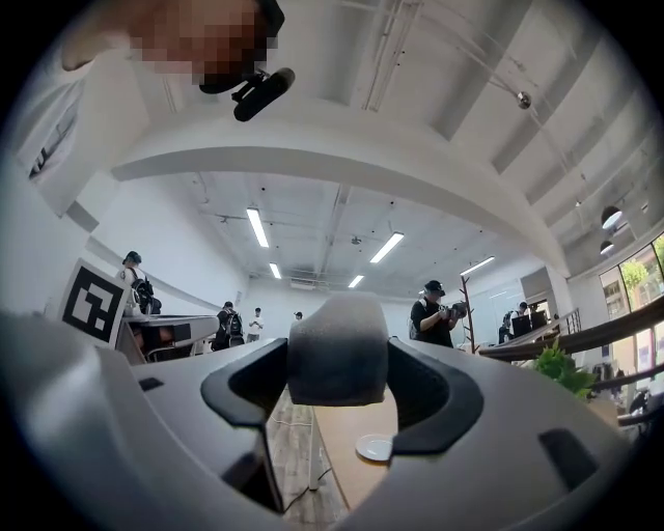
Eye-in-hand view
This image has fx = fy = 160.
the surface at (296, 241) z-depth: 439.6cm
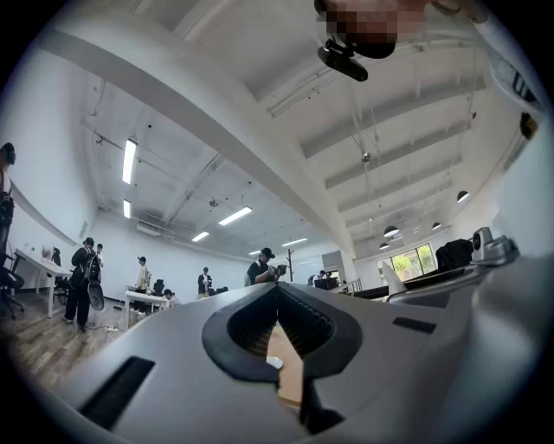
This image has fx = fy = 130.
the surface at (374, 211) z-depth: 507.5cm
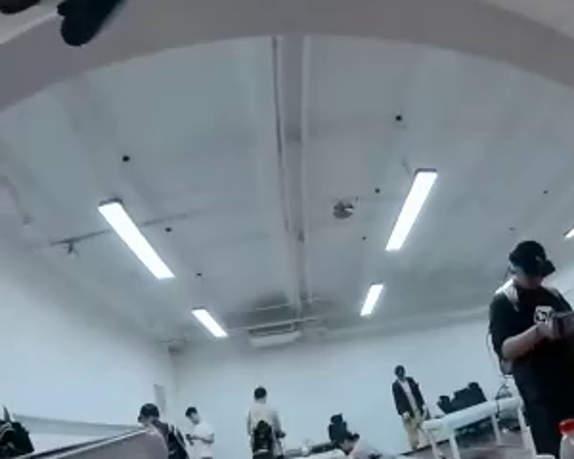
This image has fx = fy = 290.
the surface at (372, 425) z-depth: 487.3cm
